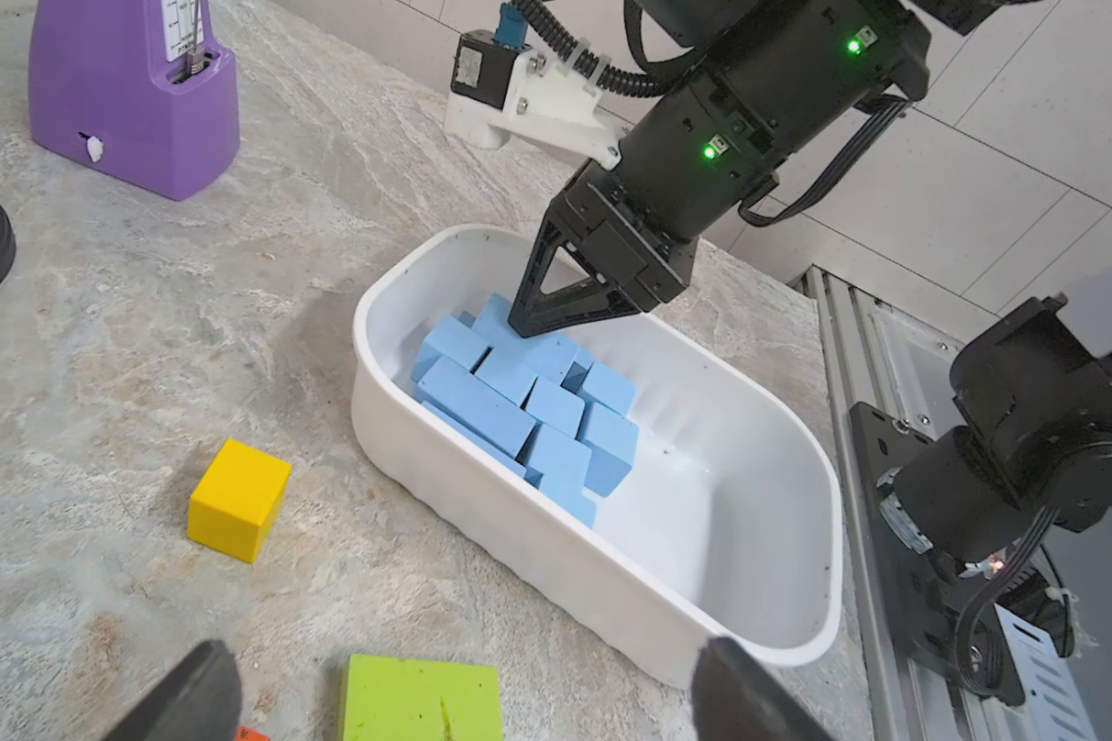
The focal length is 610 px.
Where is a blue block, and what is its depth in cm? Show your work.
Location: (449, 387)
Edge pixels: (425, 372), (525, 442)
Apparent size = sqrt((525 - 425)^2 + (442 - 372)^2) = 122 px
True size ≈ 5.9 cm
Distance = focal length * true size / apparent size = 610 * 5.9 / 122 = 29.5 cm
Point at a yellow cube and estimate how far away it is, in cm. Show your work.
Location: (235, 502)
Edge pixels: (198, 483), (276, 516)
Apparent size = sqrt((276 - 198)^2 + (516 - 483)^2) = 85 px
True size ≈ 3.2 cm
Distance = focal length * true size / apparent size = 610 * 3.2 / 85 = 23.0 cm
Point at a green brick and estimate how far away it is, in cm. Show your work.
Location: (418, 708)
Edge pixels: (341, 707), (501, 717)
Apparent size = sqrt((501 - 341)^2 + (717 - 707)^2) = 160 px
True size ≈ 5.9 cm
Distance = focal length * true size / apparent size = 610 * 5.9 / 160 = 22.5 cm
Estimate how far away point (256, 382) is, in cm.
31.2
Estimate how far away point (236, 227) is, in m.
0.386
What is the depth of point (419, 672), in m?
0.229
